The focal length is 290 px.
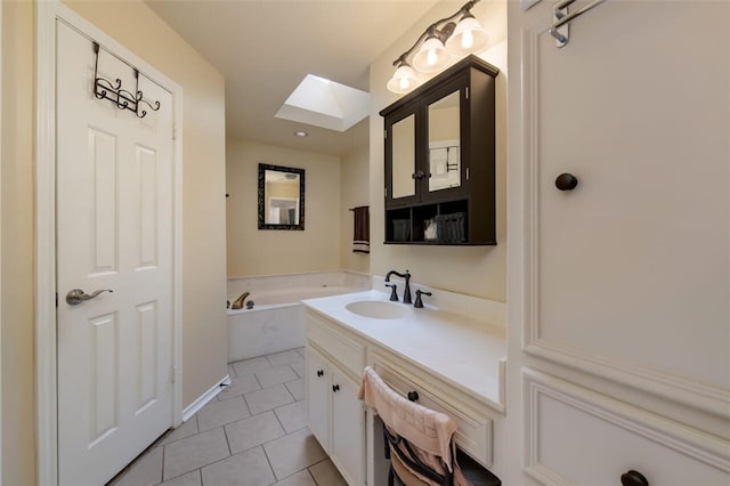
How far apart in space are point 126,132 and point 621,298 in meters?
2.06

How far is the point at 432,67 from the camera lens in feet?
5.08

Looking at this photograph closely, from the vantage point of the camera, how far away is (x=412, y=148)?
1628mm

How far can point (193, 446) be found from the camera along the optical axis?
1.68 meters

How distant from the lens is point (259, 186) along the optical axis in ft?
12.3

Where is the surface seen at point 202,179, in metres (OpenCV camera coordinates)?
(-1.16, -0.45, 2.07)

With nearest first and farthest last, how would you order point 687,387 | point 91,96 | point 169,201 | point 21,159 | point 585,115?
1. point 687,387
2. point 585,115
3. point 21,159
4. point 91,96
5. point 169,201

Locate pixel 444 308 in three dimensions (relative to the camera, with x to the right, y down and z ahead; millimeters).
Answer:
(431, 357, 1577)

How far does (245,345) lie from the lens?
9.48 feet

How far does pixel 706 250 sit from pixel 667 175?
5.0 inches

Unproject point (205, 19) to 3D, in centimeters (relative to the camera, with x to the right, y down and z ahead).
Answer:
(-94, -131, 171)

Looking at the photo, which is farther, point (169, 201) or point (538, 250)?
point (169, 201)

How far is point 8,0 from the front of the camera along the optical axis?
3.44 ft

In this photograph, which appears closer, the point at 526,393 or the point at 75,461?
the point at 526,393

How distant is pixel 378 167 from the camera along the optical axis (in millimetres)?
2061

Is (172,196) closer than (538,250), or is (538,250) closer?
(538,250)

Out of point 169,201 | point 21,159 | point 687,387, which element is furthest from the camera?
point 169,201

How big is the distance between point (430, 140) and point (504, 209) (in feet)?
1.68

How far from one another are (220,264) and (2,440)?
1371 millimetres

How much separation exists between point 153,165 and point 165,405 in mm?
1443

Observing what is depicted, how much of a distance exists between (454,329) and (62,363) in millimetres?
1691

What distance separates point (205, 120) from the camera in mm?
2100

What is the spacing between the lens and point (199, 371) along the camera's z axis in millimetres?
2070
